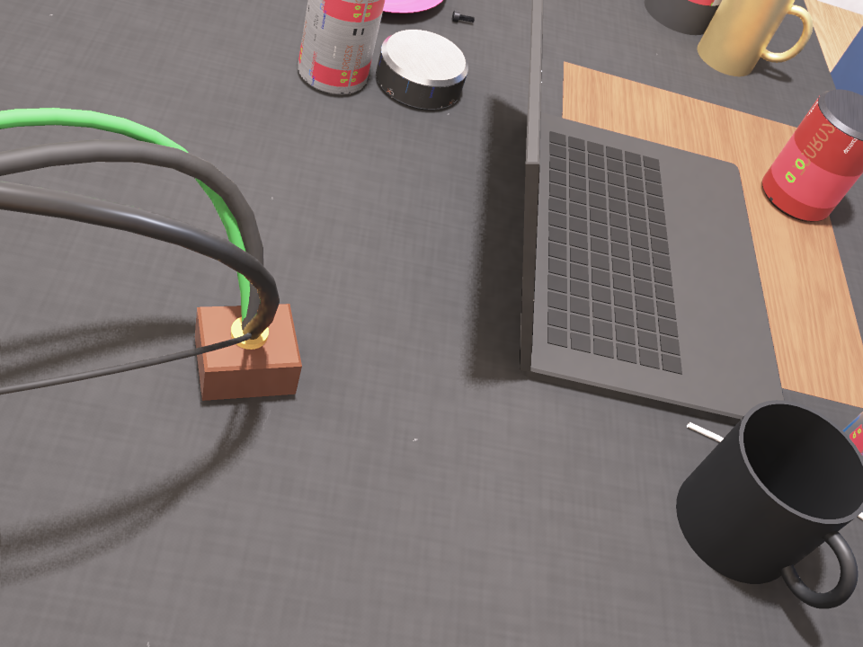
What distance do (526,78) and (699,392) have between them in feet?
1.312

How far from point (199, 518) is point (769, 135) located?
73.7cm

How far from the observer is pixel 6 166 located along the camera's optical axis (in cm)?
47.2

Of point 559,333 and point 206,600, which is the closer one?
point 206,600

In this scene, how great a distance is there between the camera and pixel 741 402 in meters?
0.715

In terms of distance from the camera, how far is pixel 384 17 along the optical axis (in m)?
0.950

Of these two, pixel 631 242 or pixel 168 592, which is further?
pixel 631 242

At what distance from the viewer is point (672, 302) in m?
0.767

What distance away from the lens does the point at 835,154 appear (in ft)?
2.751

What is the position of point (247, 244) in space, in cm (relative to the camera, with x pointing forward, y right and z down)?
(58.1, -11.7, -5.0)

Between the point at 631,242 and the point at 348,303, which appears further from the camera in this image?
the point at 631,242

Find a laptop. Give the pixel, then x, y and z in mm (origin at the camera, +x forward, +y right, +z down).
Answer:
[638,270], at (781, 177, -46)

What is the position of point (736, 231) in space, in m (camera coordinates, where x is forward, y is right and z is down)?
(0.849, 0.283, -0.085)

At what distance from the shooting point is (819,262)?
34.21 inches

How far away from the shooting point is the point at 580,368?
69.6 cm

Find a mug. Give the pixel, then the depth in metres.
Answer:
(760, 522), 0.577 metres

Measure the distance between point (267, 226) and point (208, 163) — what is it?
0.184 metres

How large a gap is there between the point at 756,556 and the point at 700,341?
20.1 centimetres

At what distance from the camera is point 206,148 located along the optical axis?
0.764 m
